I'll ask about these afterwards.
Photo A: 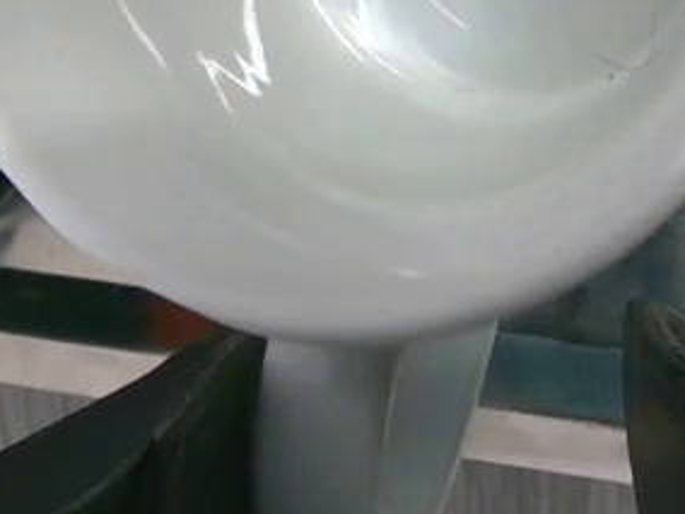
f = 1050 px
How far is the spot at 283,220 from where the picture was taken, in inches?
4.1
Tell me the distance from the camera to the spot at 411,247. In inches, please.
3.8
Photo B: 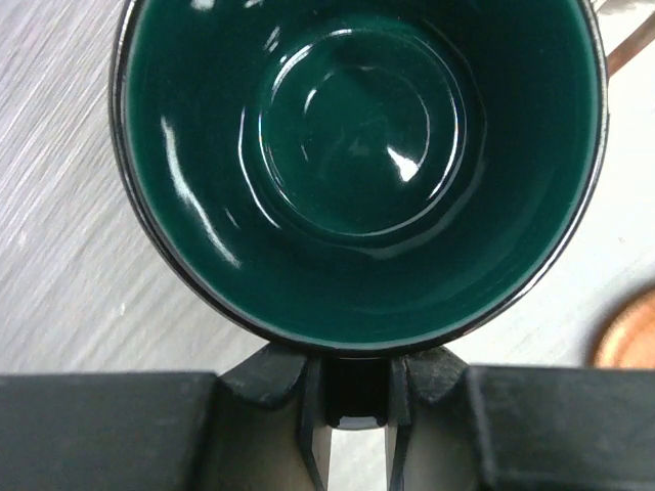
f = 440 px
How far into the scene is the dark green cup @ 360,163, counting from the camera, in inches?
5.5
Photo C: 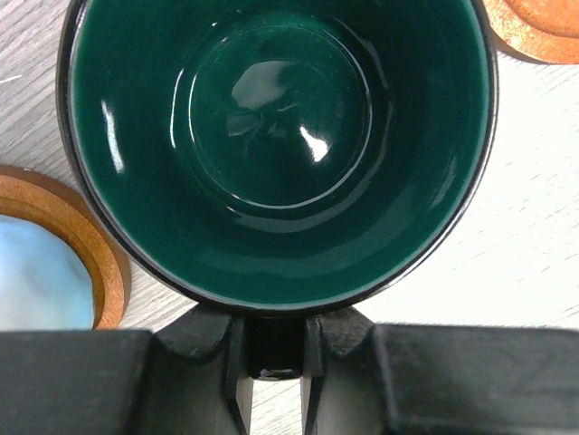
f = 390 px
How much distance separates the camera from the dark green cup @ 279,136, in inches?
5.7
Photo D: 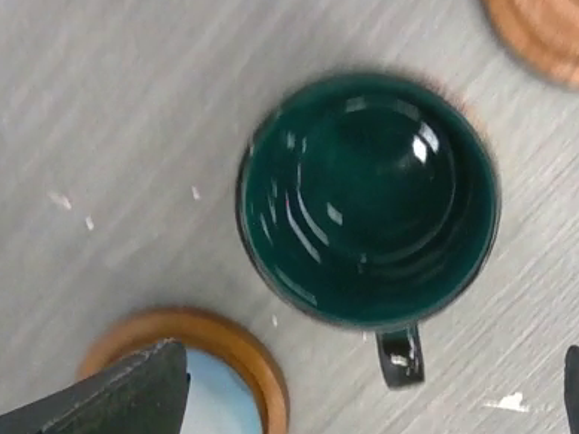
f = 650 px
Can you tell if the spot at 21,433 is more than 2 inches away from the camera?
Yes
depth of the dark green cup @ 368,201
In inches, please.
11.7
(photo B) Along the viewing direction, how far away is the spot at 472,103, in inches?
4.9
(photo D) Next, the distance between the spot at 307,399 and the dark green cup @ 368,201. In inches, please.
4.3
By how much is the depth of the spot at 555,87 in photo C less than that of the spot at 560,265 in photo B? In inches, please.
2.1
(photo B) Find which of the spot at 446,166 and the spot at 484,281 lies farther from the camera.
spot at 446,166
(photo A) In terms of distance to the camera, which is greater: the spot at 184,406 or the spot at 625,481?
spot at 625,481
